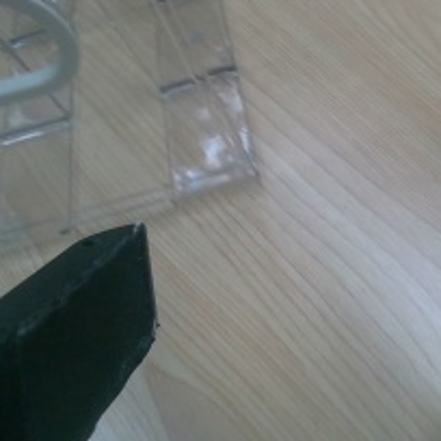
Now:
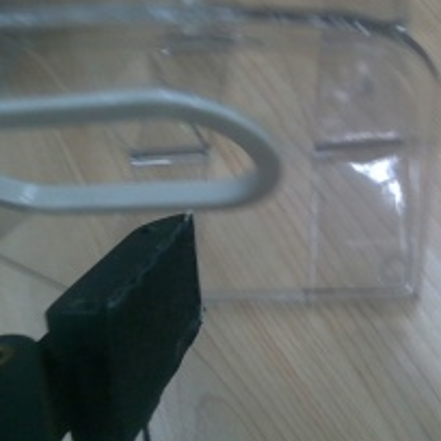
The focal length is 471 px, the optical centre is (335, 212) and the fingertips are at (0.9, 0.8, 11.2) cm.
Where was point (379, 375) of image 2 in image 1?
[240, 252]
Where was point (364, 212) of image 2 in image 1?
[206, 129]
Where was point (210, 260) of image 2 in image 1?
[87, 183]
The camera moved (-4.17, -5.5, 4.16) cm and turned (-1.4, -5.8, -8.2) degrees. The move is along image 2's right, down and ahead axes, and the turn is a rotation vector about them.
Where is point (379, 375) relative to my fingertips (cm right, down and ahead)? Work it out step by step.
Match in image 1: (240, 252)
Lens distortion: small
With the camera's turn undone = (240, 252) rotated by (1.4, 5.8, 8.2) degrees = (285, 230)
Parallax in y = 230 - 375 = -145 px
Pixels from centre = 230 - 212 = 18 px
Depth = (focal length × move down - pixels from centre × move ahead) / parallax = (471 × (-5.5) - 18 × 4.16) / (-145) = (-2590.5 - 74.88) / (-145) = -2665.38 / (-145) = 18.4 cm
Right of the camera = (x - centre x) × depth / focal length = (379 - 335) × 18.4 / 471 = 1.7 cm
Down from the camera = (y - centre y) × depth / focal length = (375 - 212) × 18.4 / 471 = 6.4 cm
Offset = (right, down, depth) - fingertips = (1.7, 6.4, 18.4) - (0.9, 0.8, 11.2) = (0.8, 5.6, 7.2) cm
Between the fingers? no
